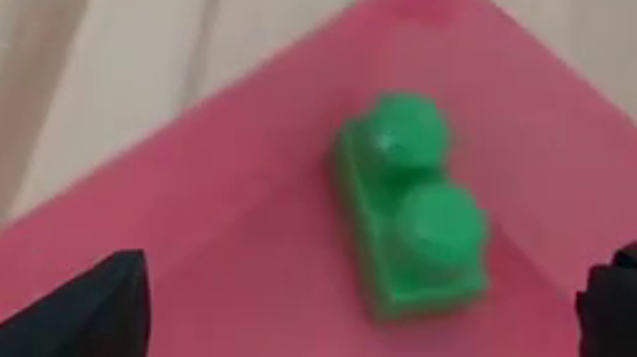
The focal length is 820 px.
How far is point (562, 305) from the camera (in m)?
0.261
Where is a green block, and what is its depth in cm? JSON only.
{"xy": [416, 214], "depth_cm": 22.6}
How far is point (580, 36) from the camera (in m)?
0.325
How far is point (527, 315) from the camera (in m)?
0.258
